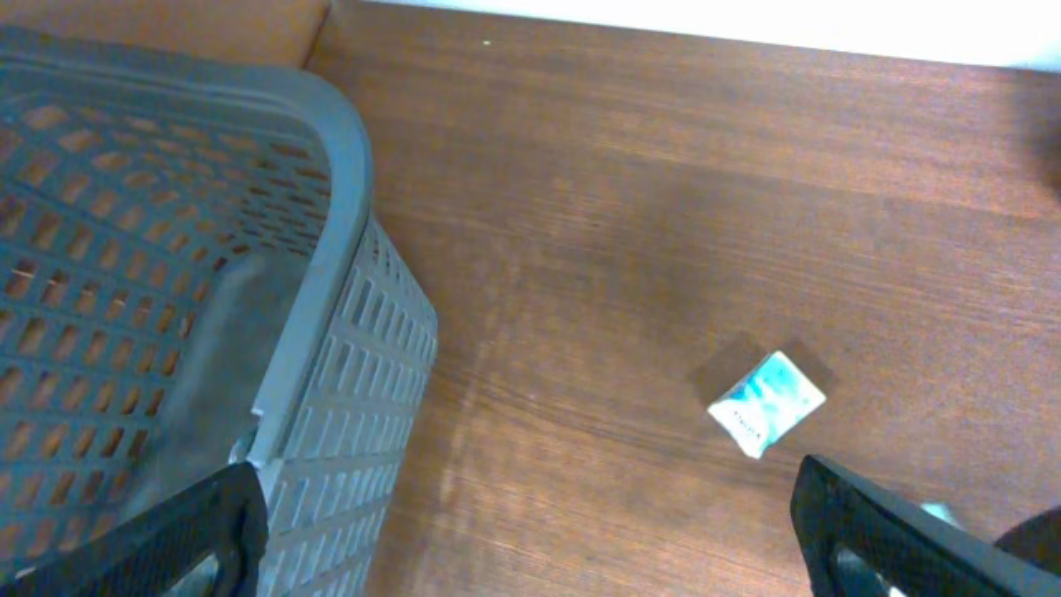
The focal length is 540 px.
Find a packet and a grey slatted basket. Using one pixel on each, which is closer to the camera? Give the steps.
Packet: pixel (775, 397), depth ≈ 42.1 cm
Grey slatted basket: pixel (219, 324), depth ≈ 52.8 cm
Depths: 42.1 < 52.8
Closer to the camera: packet
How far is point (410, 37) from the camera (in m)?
0.614
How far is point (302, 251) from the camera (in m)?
0.516
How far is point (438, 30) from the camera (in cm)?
61.0
